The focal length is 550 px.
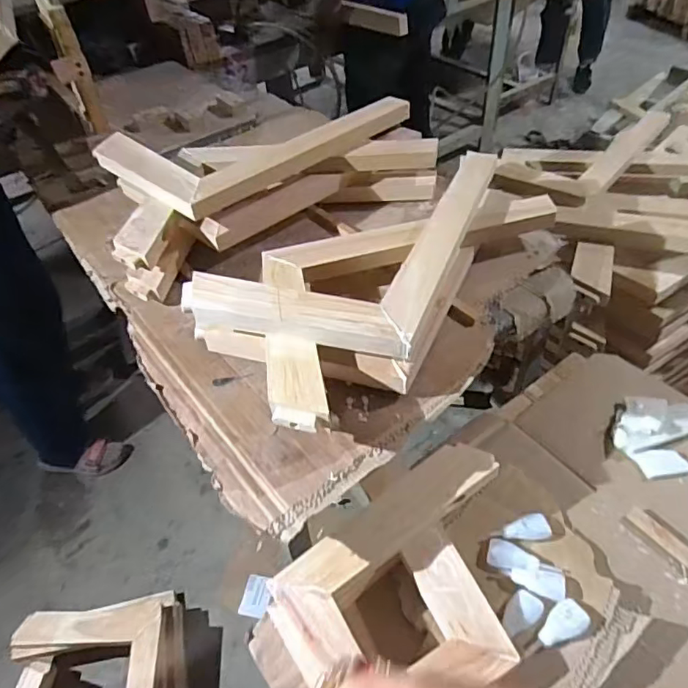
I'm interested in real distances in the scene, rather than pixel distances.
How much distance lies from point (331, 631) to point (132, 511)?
1.031m

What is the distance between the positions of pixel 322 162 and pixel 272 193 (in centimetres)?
10.4

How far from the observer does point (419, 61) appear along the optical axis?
1722 millimetres

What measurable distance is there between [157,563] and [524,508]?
3.152 ft

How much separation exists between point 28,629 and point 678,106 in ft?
8.886

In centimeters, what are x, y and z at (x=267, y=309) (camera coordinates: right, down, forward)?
(-9.4, -4.2, 66.5)

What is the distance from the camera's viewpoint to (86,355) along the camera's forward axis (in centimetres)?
173.9

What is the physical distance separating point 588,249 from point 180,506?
3.754ft

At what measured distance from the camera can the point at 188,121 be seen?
3.919ft

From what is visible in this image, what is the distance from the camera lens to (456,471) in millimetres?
686

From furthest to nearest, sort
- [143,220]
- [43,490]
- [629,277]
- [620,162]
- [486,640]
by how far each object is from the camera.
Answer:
[43,490] > [620,162] > [629,277] > [143,220] > [486,640]

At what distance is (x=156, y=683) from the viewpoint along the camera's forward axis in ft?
3.446

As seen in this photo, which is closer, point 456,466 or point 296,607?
point 296,607

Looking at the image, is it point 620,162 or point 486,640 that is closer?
point 486,640

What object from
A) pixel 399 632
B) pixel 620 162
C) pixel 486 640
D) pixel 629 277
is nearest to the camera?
pixel 486 640

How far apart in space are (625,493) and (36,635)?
1108mm

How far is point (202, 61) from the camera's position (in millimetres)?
1534

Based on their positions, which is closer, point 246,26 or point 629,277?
point 629,277

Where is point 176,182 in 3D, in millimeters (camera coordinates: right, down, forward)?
(-257, -248, 831)

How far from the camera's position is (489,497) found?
74.2 centimetres

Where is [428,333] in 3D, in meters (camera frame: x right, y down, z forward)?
(0.108, -0.013, 0.702)

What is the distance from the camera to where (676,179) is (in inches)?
49.04

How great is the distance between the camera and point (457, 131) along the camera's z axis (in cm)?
250.0
